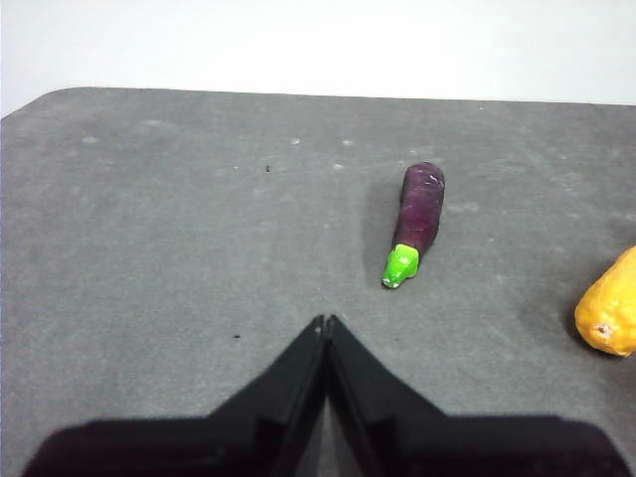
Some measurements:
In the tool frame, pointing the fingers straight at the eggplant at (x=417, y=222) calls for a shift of 2.8 inches right and 1.5 inches down.
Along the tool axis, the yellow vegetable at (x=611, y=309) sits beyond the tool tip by 4.8 inches.
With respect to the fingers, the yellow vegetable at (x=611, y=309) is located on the right.
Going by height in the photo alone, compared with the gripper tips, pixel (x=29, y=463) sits lower.
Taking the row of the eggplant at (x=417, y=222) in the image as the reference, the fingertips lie below it.
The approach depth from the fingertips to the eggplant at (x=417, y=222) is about 8.5 inches.
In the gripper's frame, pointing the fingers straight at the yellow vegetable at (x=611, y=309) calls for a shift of 6.7 inches right and 2.4 inches down.
